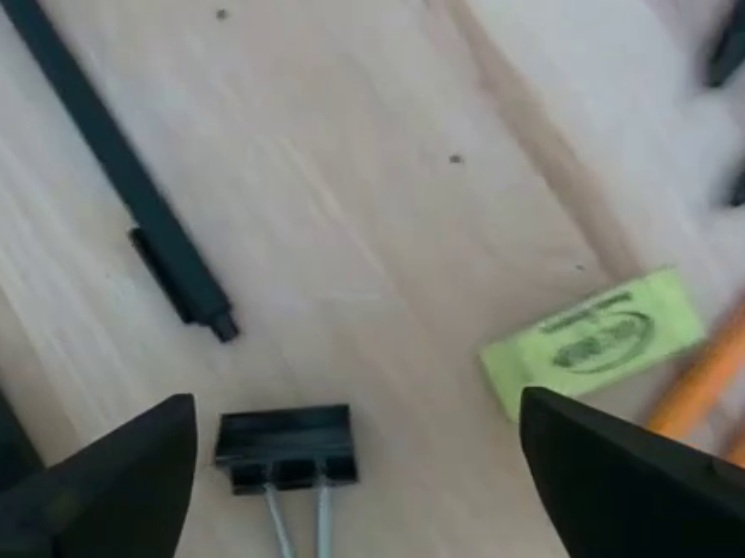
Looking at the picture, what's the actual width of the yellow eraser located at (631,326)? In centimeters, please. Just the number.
2
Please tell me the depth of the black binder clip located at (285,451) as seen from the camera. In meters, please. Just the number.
0.13
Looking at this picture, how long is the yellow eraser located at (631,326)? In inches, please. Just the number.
2
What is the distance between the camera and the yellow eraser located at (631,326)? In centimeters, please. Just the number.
13
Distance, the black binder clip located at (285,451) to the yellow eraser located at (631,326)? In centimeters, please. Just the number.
9
